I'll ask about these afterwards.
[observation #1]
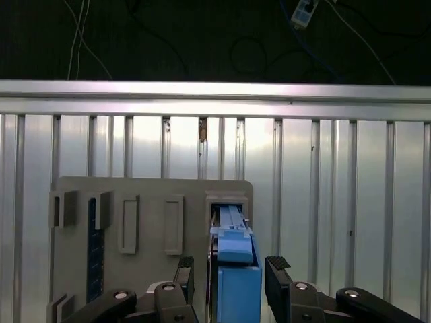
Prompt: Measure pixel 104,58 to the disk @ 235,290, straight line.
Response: About 119.9 cm

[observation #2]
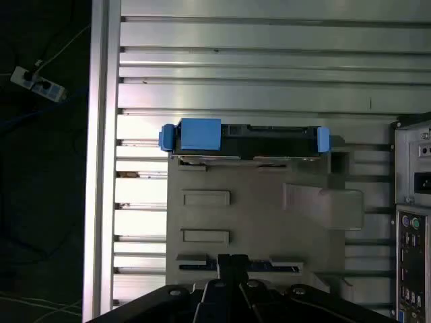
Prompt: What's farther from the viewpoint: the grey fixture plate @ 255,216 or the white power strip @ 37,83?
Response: The white power strip

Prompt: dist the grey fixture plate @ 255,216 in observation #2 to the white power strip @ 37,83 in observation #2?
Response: About 120.5 cm

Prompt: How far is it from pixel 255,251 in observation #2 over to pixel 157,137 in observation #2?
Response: About 18.1 cm

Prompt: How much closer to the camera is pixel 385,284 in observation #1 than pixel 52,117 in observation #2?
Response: 86.5 cm

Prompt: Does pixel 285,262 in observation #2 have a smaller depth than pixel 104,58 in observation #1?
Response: Yes

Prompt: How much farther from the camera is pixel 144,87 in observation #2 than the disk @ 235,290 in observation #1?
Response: 21.1 cm

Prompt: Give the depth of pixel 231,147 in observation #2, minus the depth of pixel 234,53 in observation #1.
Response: -91.4 cm

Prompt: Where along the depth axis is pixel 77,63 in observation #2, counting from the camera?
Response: About 115.4 cm

